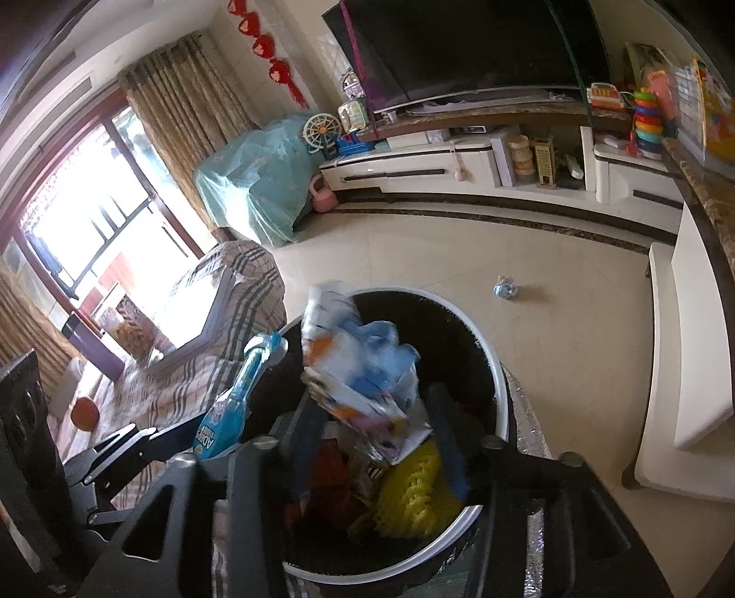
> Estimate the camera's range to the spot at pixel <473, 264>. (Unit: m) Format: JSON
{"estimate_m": 0.946}
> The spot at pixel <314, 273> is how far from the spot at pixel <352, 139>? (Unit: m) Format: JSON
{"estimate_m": 0.835}
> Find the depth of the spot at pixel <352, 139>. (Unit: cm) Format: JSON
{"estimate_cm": 141.6}
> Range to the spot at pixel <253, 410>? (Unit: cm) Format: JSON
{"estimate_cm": 21.2}
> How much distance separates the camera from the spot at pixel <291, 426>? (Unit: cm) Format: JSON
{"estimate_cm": 8.9}
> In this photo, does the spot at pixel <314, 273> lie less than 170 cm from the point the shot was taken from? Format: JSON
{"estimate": true}
